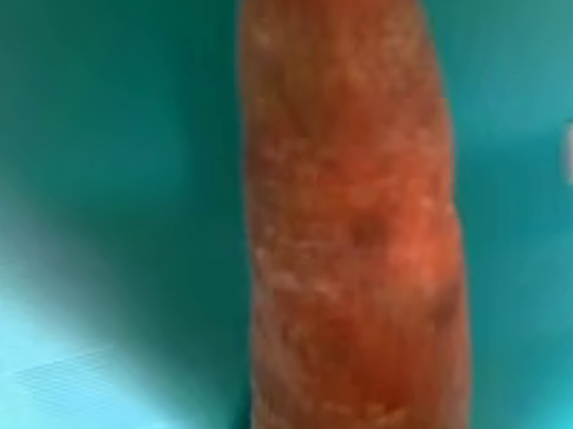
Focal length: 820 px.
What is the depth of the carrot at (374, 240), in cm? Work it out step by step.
Actual size ≈ 1.8 cm
Endpoints: (249, 244), (458, 238)
Apparent size = √((458 − 249)² + (244 − 238)²) = 209 px
Distance from the camera = focal length × actual size / apparent size = 820 × 1.8 / 209 = 7.1 cm
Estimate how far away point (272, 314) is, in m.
0.073
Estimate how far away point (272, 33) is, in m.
0.064
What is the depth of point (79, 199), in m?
0.076
